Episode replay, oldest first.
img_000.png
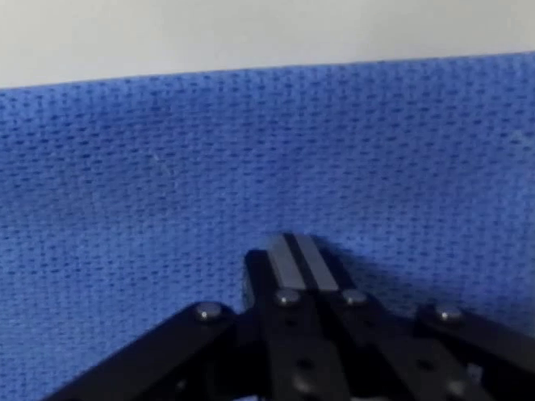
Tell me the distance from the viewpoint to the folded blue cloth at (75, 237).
17 cm

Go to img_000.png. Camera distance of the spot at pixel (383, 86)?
16 cm

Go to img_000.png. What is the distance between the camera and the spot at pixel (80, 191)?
16 cm

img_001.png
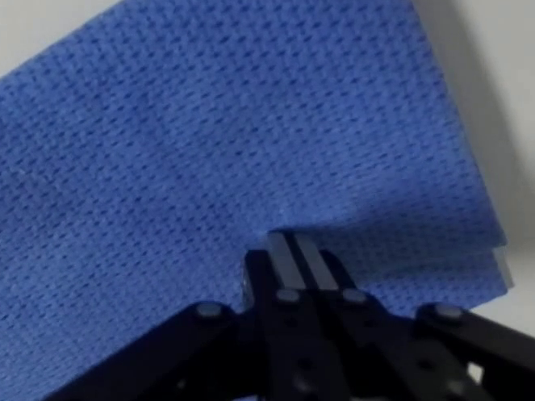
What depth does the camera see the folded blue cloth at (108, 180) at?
16 cm

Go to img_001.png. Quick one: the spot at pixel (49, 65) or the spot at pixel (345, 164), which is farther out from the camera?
the spot at pixel (345, 164)

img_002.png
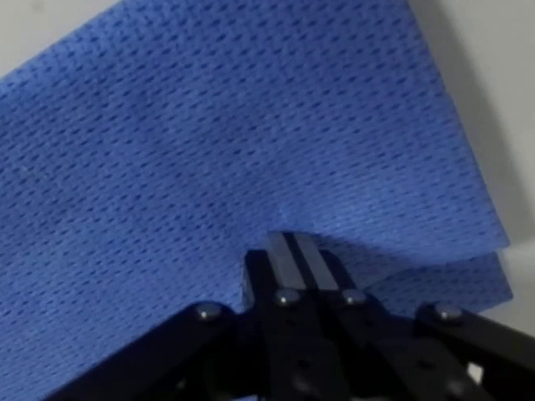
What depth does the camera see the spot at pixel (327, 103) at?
16 cm

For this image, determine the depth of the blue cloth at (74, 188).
15 cm

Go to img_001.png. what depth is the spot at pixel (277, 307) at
13 cm

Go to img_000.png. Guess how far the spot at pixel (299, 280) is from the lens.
14 cm

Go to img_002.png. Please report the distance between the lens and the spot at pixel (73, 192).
16 cm

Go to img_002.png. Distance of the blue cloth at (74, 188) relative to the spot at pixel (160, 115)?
3 cm

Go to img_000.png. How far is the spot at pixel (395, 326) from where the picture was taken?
13 cm

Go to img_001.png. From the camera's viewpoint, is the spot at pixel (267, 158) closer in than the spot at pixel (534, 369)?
nope

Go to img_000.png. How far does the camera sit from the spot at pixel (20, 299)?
17 cm

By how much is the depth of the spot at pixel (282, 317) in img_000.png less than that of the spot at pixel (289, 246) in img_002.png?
4 cm

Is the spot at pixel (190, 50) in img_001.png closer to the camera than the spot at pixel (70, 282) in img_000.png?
yep

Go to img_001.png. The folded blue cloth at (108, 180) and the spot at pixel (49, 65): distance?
3 cm

